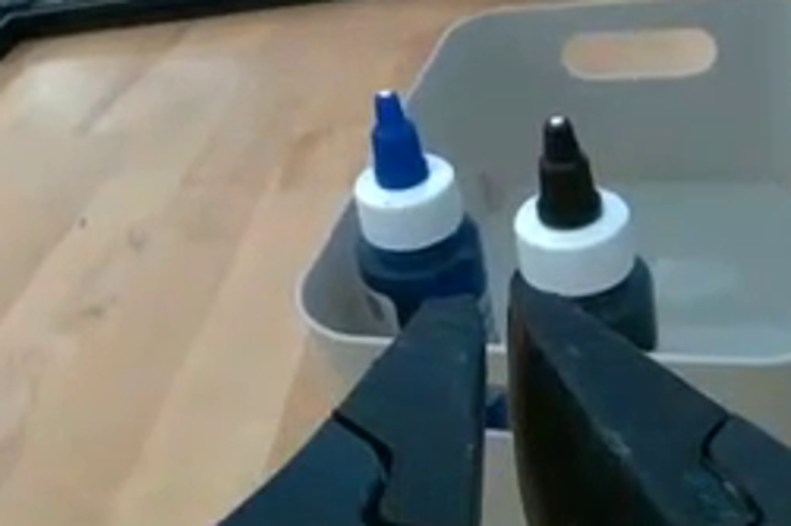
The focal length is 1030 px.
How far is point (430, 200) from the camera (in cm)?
27.1
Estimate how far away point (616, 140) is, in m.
0.418
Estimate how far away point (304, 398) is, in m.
0.358
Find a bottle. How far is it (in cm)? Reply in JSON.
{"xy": [420, 253], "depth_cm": 27.4}
